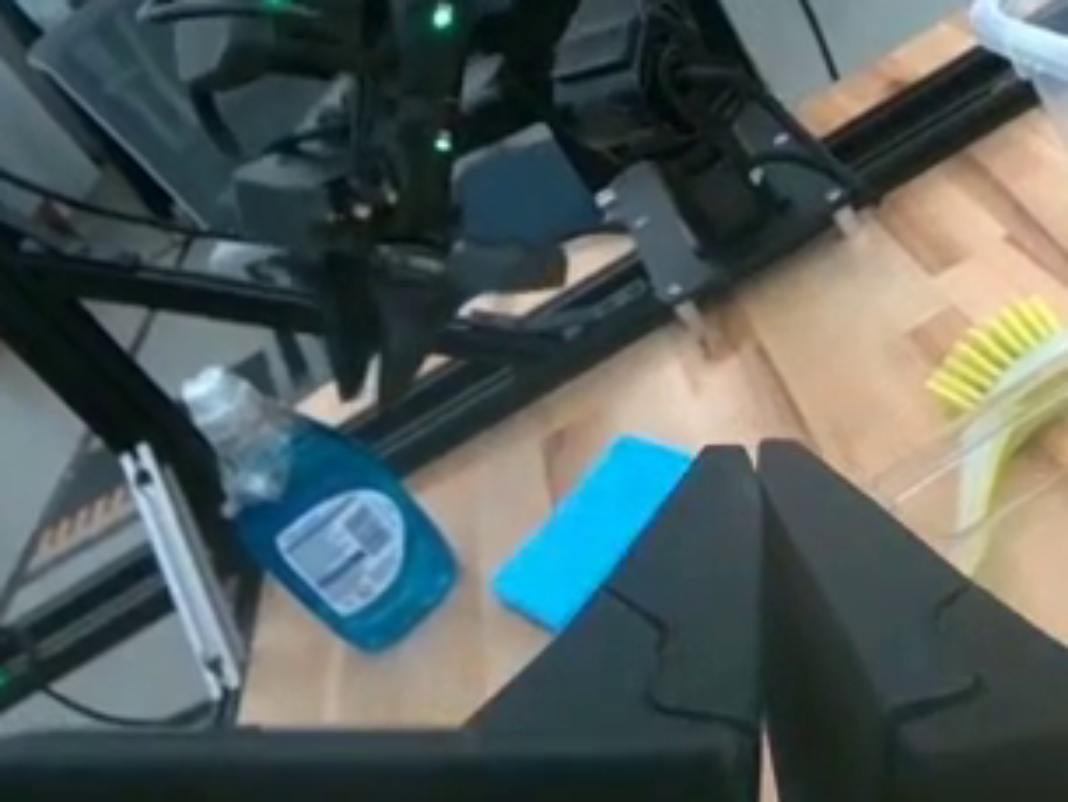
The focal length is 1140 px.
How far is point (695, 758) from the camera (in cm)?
3.5
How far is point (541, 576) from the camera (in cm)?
53.2
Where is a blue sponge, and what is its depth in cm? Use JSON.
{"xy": [572, 551], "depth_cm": 53.5}
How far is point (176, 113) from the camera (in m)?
1.716
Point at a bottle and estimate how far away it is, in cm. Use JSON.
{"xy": [330, 523], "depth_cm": 54.3}
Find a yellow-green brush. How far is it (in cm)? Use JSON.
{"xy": [1010, 401], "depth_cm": 45.4}
